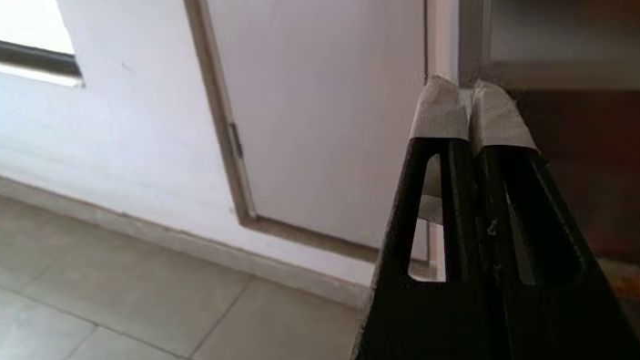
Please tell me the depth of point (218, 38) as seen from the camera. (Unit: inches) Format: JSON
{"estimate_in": 53.0}
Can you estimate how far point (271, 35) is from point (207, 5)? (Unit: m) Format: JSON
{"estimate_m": 0.162}
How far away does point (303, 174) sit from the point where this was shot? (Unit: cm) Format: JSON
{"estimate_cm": 148.4}
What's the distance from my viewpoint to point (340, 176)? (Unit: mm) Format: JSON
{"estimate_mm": 1426}
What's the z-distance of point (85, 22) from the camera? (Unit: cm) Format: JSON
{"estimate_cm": 148.2}
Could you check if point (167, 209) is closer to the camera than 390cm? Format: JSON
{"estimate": true}
